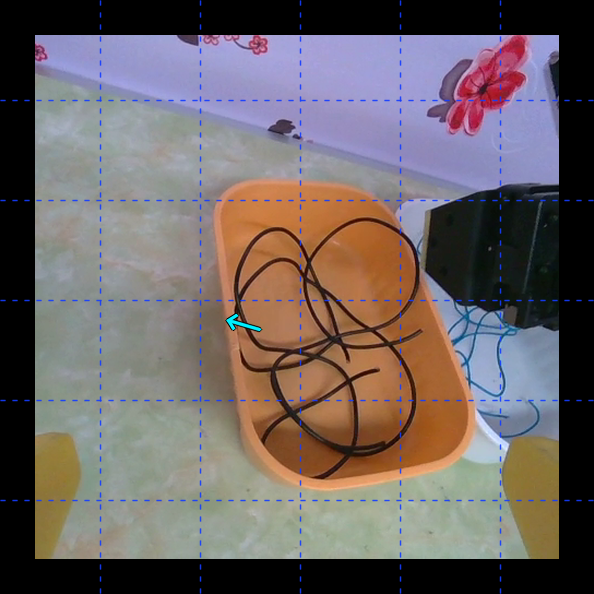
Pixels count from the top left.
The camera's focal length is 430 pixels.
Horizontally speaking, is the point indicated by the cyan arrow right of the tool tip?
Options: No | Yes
No
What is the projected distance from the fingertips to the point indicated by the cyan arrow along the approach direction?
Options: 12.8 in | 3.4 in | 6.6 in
6.6 in
